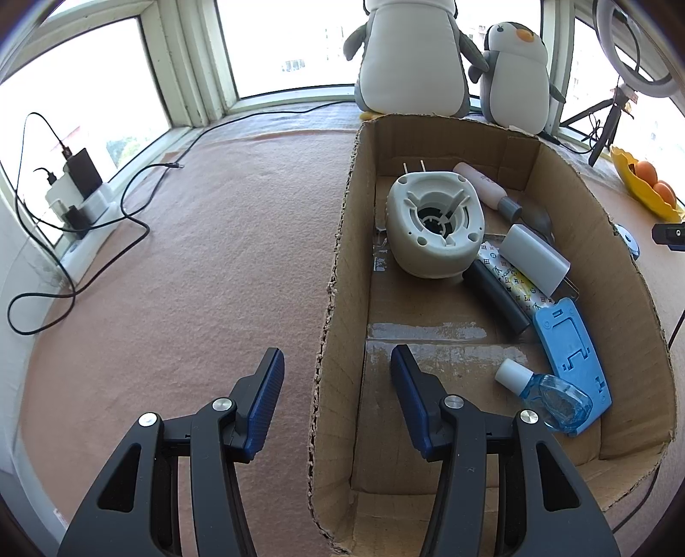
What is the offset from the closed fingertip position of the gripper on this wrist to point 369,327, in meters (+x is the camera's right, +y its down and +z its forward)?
(0.017, -0.012, 0.011)

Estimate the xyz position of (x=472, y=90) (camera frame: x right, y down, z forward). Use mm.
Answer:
(260, -377, 357)

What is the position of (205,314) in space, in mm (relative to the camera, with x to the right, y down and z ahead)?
(-88, 19, 160)

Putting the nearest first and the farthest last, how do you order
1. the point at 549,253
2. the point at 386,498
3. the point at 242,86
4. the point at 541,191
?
1. the point at 386,498
2. the point at 549,253
3. the point at 541,191
4. the point at 242,86

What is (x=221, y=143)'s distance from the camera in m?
0.34

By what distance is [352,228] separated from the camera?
11.7cm

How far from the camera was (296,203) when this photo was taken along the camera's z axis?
0.715ft

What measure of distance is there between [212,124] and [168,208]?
310 millimetres

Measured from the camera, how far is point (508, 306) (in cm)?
12.4

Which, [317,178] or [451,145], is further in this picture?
[317,178]

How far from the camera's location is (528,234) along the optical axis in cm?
12.8

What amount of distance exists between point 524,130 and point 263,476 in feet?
1.72

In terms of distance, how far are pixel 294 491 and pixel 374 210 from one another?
18.7 centimetres

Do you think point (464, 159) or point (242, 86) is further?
point (242, 86)

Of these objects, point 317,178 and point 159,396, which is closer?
point 159,396

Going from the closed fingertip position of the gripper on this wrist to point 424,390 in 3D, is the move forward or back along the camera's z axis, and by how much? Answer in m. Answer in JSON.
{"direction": "back", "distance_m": 0.048}

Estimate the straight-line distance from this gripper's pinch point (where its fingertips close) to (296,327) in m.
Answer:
0.03

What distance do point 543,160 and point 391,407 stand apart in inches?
9.24

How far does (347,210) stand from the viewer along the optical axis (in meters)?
0.11

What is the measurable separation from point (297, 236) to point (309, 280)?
4.4cm

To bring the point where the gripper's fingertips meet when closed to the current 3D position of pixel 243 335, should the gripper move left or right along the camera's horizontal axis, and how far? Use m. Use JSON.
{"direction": "left", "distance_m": 0.056}

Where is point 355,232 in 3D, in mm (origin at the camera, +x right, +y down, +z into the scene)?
(9, -26, 125)

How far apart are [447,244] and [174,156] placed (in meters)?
0.45

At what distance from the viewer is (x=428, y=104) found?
297mm

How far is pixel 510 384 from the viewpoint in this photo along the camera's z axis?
0.329 ft

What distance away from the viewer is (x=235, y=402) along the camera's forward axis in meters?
0.08

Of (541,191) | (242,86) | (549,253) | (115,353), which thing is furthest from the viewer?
(242,86)
